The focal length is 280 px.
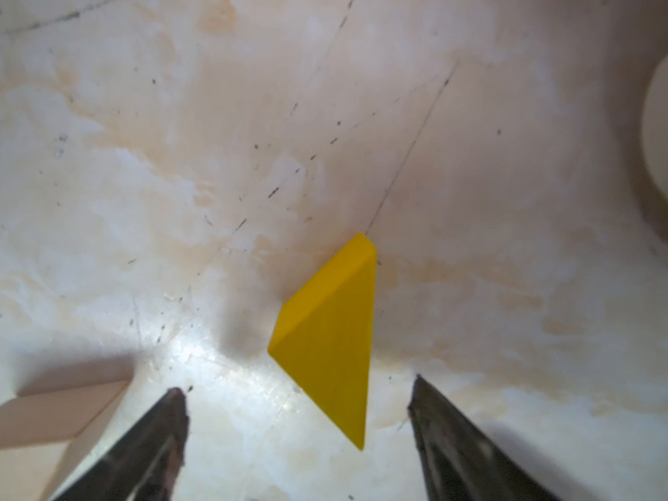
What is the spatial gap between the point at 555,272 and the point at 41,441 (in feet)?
0.60

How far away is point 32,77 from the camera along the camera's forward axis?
0.09 meters

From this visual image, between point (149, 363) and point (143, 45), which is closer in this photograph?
point (143, 45)

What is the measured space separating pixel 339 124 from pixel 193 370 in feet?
0.35

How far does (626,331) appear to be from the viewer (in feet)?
0.38

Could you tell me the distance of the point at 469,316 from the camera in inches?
4.41

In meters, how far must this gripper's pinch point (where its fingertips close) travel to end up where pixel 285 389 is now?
0.02

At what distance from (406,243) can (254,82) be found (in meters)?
0.07

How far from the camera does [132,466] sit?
0.06 metres

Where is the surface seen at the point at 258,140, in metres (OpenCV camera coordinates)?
(-0.027, -0.037, 0.096)

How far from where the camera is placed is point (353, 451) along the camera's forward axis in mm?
120

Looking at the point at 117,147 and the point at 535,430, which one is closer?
the point at 117,147

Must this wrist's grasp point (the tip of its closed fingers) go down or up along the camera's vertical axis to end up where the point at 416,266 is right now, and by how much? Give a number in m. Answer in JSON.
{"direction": "up", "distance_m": 0.043}

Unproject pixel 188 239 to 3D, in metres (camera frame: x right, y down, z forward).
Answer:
(-0.056, -0.004, 0.100)

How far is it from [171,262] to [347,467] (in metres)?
0.11

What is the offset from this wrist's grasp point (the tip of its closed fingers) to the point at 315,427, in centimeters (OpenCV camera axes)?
(0.3, 2.0, 2.1)

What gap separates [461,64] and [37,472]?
187 mm

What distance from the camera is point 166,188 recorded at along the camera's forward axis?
0.317 feet

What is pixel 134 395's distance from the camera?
110mm

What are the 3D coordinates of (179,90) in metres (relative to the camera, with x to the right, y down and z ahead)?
(-0.054, -0.052, 0.091)

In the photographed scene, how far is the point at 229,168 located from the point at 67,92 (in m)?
0.06

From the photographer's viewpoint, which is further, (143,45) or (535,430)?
(535,430)

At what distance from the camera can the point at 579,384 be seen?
12.0 cm

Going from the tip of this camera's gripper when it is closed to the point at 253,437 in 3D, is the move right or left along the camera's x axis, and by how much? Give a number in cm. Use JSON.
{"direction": "left", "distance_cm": 2.3}

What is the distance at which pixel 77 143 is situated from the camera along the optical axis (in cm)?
9.2
